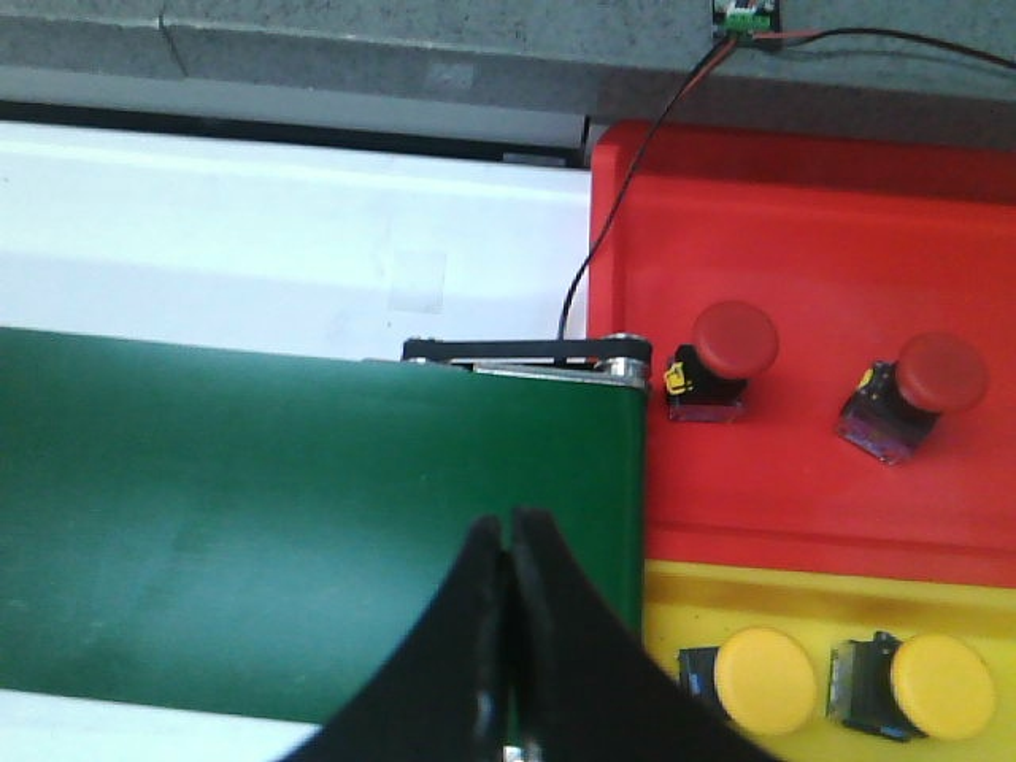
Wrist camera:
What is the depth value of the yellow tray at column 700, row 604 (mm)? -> 366
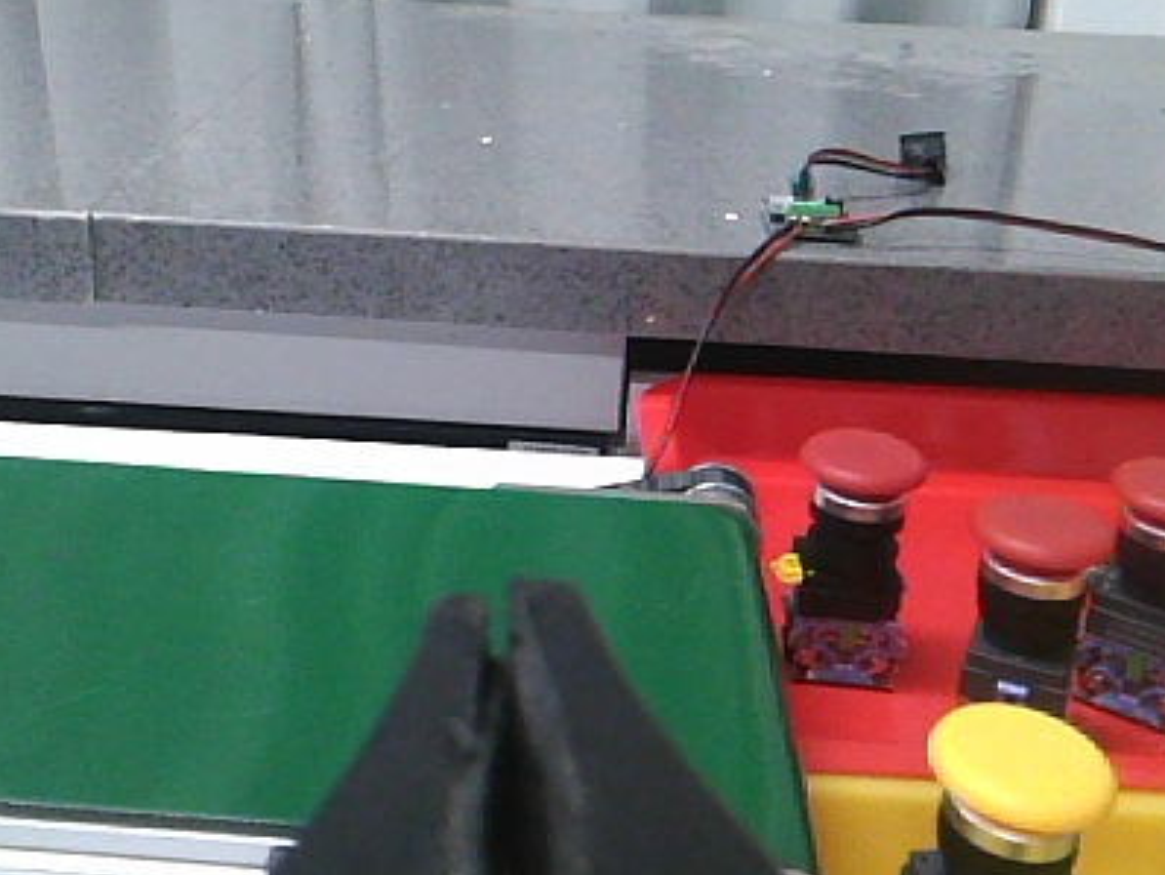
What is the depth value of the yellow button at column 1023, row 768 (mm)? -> 304
